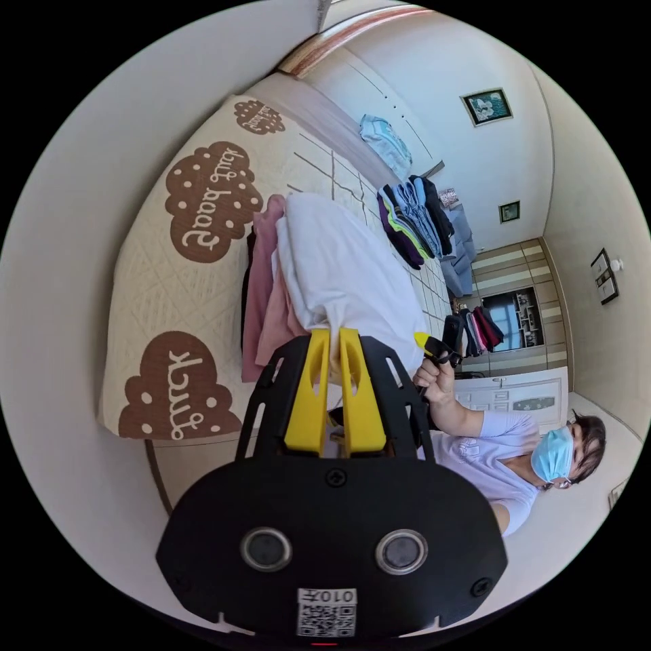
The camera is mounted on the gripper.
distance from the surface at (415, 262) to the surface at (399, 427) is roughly 101.2cm
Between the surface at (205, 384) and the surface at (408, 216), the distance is 85.9cm.
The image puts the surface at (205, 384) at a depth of 22.1cm.
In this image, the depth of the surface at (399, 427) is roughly 6.5cm.
